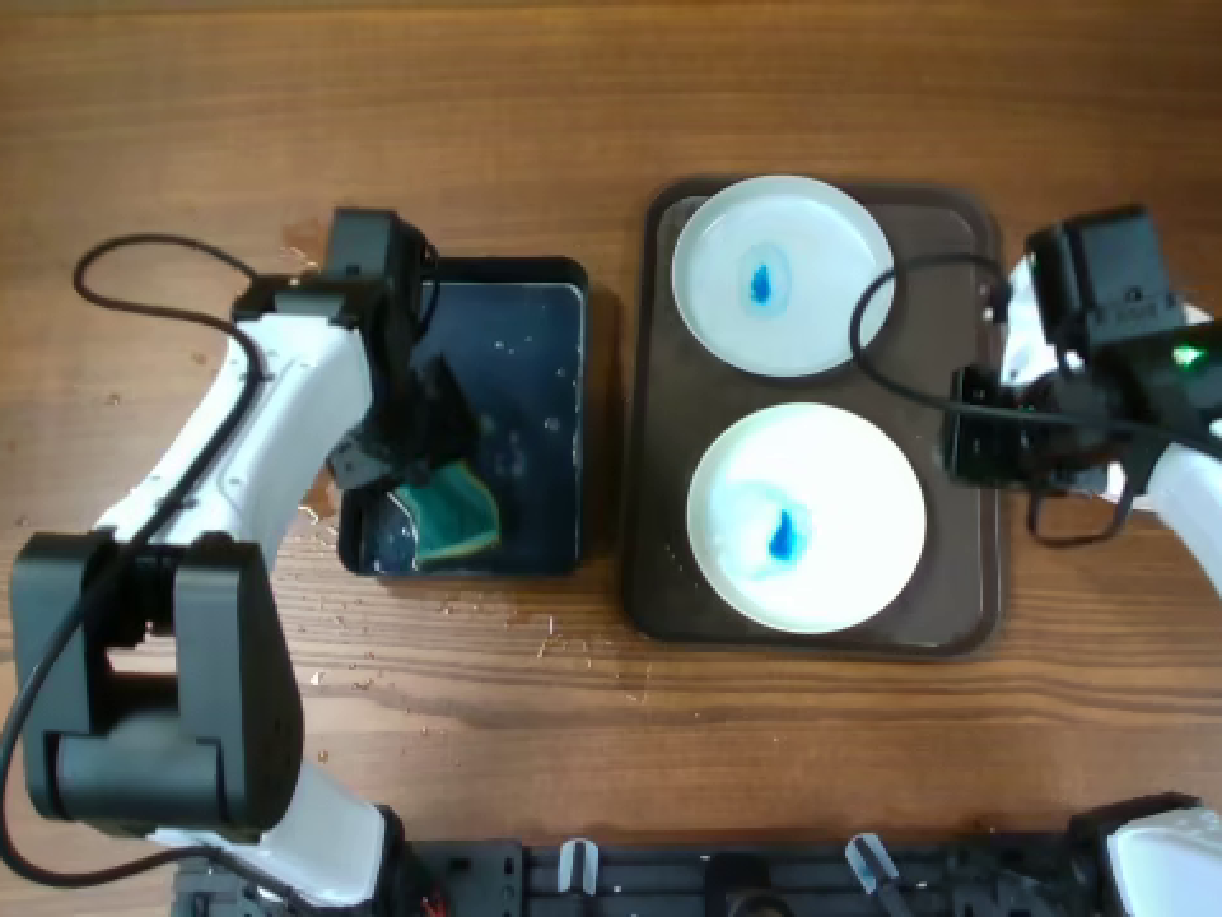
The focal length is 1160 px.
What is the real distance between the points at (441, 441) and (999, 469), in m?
0.366
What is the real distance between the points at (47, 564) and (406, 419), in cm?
30.3
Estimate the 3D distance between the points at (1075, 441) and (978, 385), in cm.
8.5
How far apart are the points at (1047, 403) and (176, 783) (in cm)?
46.5
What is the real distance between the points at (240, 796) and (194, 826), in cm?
3.1
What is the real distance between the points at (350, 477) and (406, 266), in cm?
15.5
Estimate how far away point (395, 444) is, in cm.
75.3
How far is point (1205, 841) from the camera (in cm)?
60.5
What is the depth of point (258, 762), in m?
0.460
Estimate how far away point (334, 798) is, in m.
0.627
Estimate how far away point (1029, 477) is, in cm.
68.9
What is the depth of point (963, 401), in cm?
68.5
